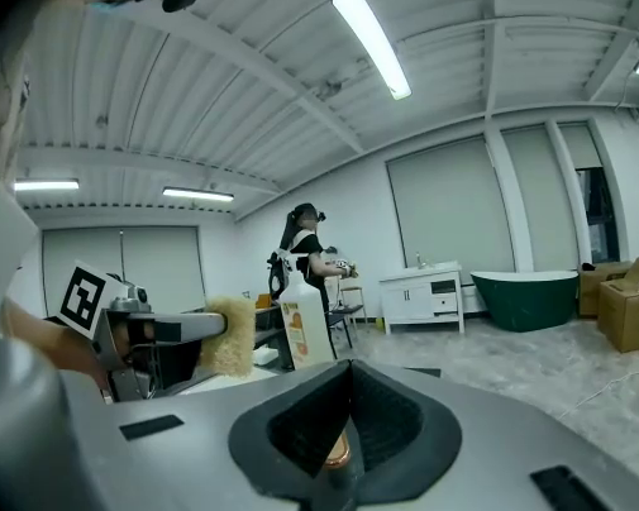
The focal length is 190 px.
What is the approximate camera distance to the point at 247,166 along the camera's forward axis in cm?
314.9

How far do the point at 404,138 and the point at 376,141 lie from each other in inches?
17.48

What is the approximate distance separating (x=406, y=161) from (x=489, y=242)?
69.99 inches

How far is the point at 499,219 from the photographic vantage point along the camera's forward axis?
6.318ft

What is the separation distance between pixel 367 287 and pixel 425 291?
1.156 metres

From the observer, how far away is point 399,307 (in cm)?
221.5

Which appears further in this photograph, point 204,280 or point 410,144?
point 204,280

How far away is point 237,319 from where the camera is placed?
0.719 ft

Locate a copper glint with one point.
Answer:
(335, 453)

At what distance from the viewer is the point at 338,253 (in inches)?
133.22

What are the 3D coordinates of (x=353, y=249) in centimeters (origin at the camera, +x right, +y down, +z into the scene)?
(57.6, -10.1, 321.4)

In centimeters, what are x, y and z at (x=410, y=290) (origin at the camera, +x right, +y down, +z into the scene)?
(109.9, 42.0, 212.0)

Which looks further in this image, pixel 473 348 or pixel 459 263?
pixel 459 263

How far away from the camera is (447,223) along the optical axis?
237.5cm

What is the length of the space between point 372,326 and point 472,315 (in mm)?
1472

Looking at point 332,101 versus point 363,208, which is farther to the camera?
point 363,208

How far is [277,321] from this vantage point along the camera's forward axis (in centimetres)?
52.0

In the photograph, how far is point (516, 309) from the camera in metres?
1.292
